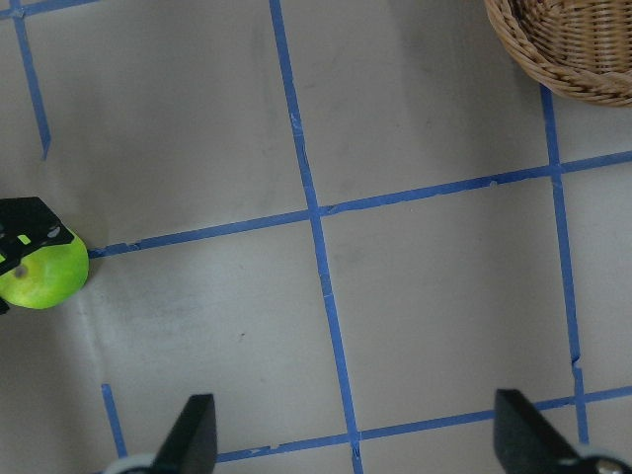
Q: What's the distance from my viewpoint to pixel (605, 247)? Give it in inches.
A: Roughly 17.5 in.
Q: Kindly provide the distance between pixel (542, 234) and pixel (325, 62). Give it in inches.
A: They're about 10.5 in apart.
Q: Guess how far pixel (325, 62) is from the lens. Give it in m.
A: It's 0.426 m away.
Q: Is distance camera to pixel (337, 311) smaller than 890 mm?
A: yes
